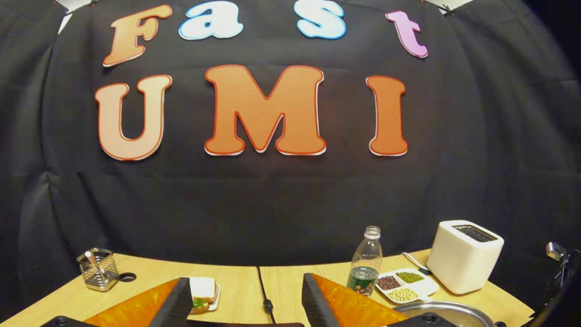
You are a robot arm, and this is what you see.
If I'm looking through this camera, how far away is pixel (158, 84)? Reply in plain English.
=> From the look of it, pixel (158, 84) is 0.682 metres from the camera.
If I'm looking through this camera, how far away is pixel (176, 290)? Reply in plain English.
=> From the look of it, pixel (176, 290) is 0.102 metres from the camera.
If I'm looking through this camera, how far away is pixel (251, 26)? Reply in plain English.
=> From the look of it, pixel (251, 26) is 0.739 metres from the camera.
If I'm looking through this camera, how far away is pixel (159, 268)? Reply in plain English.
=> From the look of it, pixel (159, 268) is 0.564 metres from the camera.
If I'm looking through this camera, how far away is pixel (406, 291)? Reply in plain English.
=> From the look of it, pixel (406, 291) is 0.435 metres from the camera.
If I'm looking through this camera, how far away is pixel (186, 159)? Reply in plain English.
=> From the look of it, pixel (186, 159) is 0.698 metres from the camera.
